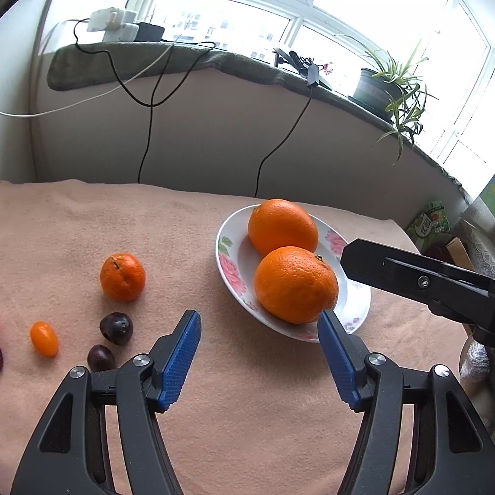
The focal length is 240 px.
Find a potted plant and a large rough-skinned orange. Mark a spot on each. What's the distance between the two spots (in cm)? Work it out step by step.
Potted plant: pixel (390, 90), depth: about 38.3 cm
Large rough-skinned orange: pixel (295, 284), depth: about 17.5 cm
Gap in the image plane: about 48.8 cm
Depth gap = 38.3 - 17.5 = 20.8 cm
Distance = sqrt(gap in the image plane^2 + depth gap^2) = sqrt(48.8^2 + 20.8^2) = 53.0 cm
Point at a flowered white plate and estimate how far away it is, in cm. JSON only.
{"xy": [238, 260], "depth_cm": 23.0}
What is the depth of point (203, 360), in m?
0.169
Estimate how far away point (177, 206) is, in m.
0.274
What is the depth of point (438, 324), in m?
0.301
